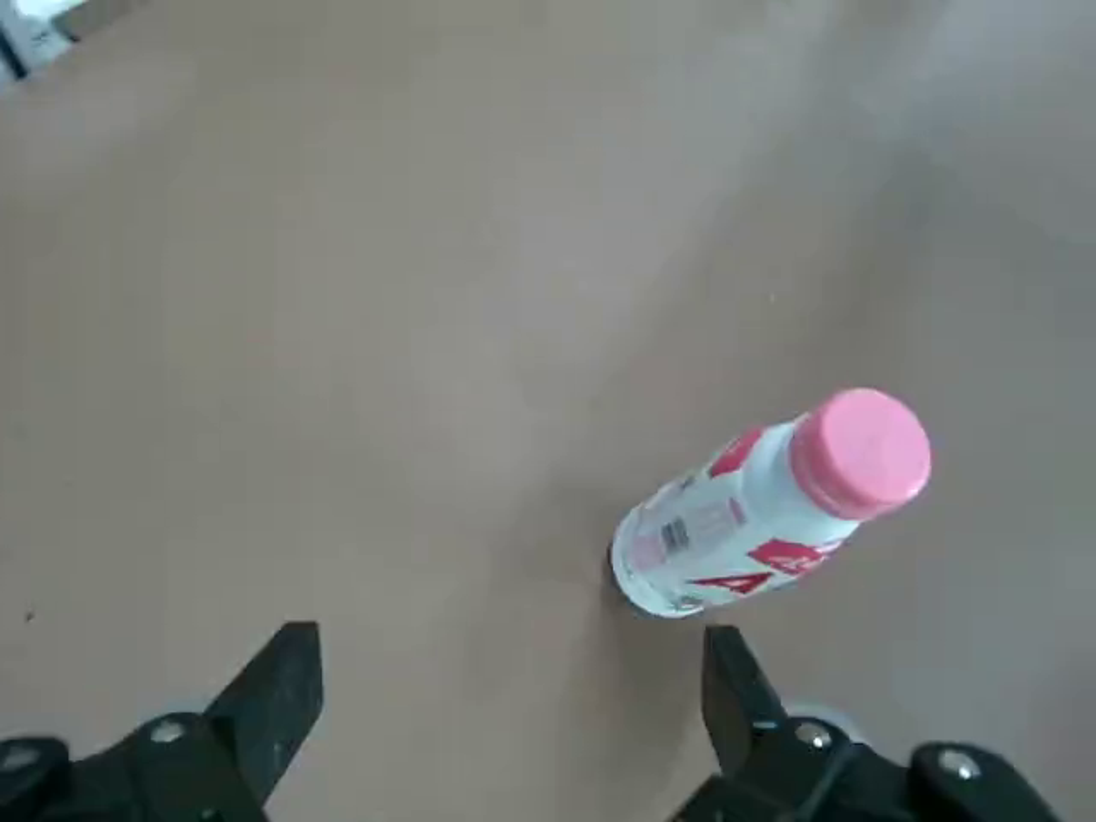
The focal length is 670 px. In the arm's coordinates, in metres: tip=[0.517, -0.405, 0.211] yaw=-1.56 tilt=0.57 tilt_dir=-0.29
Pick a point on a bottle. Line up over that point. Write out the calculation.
Bottle: at (747, 523)
Where the gripper would land: (466, 678)
Gap right in the picture ≈ 0.094 m
Gap up in the picture ≈ 0.049 m
Picture right, in the arm's axes = (cos(yaw), sin(yaw)) = (cos(-1.56), sin(-1.56)) = (0.011, -1.000)
Picture up, in the arm's axes = (-sin(yaw), cos(yaw)) = (1.000, 0.011)
Move = gap right × picture right + gap up × picture up = 0.094 × (0.011, -1.000) + 0.049 × (1.000, 0.011) = (0.050, -0.093) m
Target = tip + move = (0.517, -0.405) + (0.050, -0.093) = (0.567, -0.498) m
Length of the move = √(0.050² + (-0.093)²) = 0.106 m
Lined up already (within 0.02 m)? 0.106 ≥ 0.02, so no
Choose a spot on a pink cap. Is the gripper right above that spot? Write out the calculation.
Pink cap: at (862, 454)
Where the gripper would land: (466, 678)
Gap right in the picture ≈ 0.110 m
Gap up in the picture ≈ 0.059 m
Picture right, in the arm's axes = (cos(yaw), sin(yaw)) = (cos(-1.56), sin(-1.56)) = (0.011, -1.000)
Picture up, in the arm's axes = (-sin(yaw), cos(yaw)) = (1.000, 0.011)
Move = gap right × picture right + gap up × picture up = 0.110 × (0.011, -1.000) + 0.059 × (1.000, 0.011) = (0.060, -0.109) m
Target = tip + move = (0.517, -0.405) + (0.060, -0.109) = (0.577, -0.514) m
Length of the move = √(0.060² + (-0.109)²) = 0.124 m
Lined up (within 0.02 m)? 0.124 ≥ 0.02, so no
